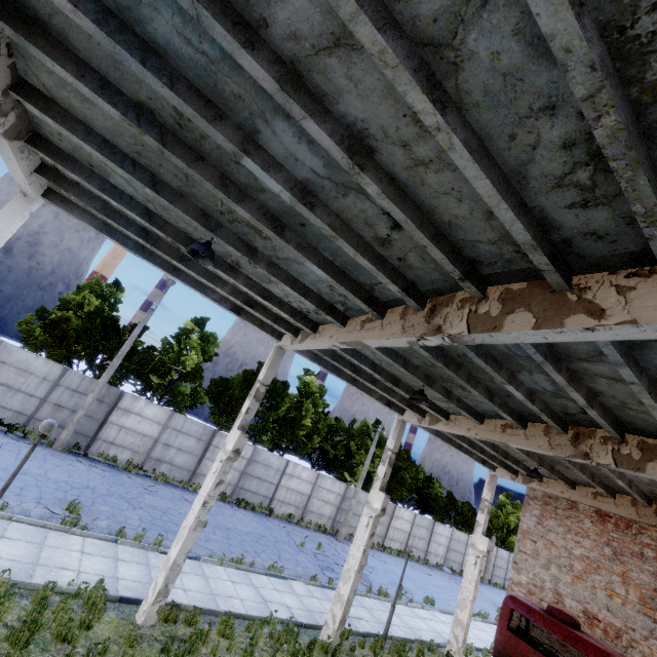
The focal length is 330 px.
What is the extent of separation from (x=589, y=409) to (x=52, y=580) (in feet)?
42.6

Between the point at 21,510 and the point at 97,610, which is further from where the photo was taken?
the point at 21,510

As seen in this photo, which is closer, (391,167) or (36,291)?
(391,167)

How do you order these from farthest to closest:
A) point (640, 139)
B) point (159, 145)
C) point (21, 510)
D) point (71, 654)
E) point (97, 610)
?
1. point (21, 510)
2. point (97, 610)
3. point (71, 654)
4. point (159, 145)
5. point (640, 139)

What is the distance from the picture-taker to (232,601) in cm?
1062

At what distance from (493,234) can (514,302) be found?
3.29 ft

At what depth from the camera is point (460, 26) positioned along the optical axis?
2.42 meters

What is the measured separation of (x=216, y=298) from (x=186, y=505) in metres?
13.6

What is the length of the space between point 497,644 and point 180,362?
70.0 feet

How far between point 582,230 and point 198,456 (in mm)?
22783

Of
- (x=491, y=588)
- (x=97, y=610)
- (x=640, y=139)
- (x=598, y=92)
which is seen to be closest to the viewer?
(x=598, y=92)

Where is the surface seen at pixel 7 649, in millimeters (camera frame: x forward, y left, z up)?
(5758, 5623, -5623)

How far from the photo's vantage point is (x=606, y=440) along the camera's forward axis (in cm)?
778

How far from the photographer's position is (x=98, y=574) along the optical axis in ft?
29.4

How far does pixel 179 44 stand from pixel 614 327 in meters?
5.49

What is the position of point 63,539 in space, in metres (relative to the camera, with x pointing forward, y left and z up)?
(9.78, 7.90, -6.28)

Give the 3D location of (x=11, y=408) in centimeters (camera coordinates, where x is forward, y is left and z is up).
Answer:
(1652, 1592, -400)

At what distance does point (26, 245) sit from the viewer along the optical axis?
2618 inches

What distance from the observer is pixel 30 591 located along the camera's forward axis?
7391mm

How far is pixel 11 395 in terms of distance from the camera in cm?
1653

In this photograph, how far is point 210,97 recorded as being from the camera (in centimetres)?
395

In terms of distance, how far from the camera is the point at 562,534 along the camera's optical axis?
13.6 m

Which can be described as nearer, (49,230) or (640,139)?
(640,139)
